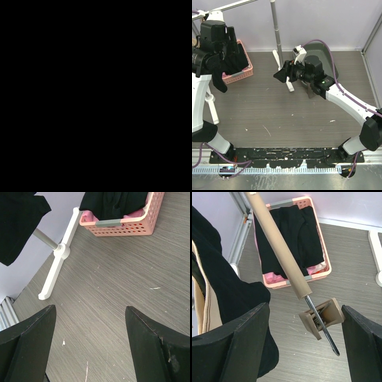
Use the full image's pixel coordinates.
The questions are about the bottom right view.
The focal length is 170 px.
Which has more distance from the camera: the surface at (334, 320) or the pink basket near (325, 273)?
The pink basket near (325, 273)
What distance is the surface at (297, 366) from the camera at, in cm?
Approx. 53.5 centimeters
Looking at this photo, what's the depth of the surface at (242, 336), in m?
Approx. 0.092 meters
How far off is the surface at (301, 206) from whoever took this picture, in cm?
Approx. 58.9 centimeters
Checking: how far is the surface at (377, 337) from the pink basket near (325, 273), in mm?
Approx. 452 millimeters
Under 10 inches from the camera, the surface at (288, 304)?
No
